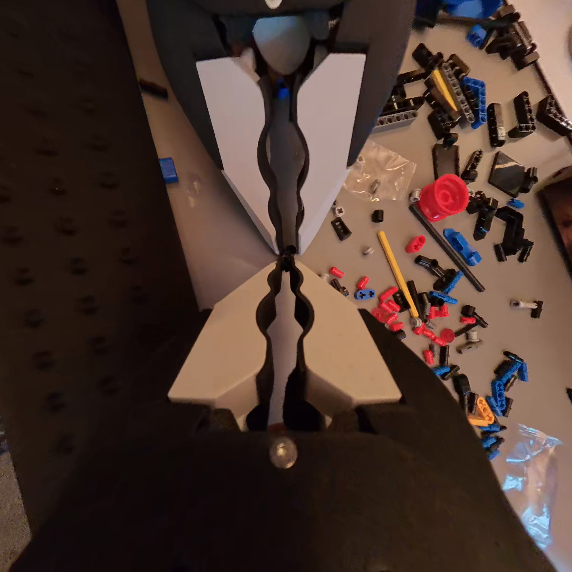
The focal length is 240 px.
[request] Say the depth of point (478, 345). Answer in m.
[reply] From the lens, point (478, 345) is about 0.194 metres away.
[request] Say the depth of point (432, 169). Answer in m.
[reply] From the lens, point (432, 169) is about 0.203 metres away.
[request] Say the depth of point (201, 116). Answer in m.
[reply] From the lens, point (201, 116) is about 0.105 metres away.
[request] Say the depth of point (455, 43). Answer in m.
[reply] From the lens, point (455, 43) is about 0.217 metres away.
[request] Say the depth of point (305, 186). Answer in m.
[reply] From the lens, point (305, 186) is about 0.123 metres away.
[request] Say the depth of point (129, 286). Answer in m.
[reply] From the lens, point (129, 286) is about 0.130 metres away.
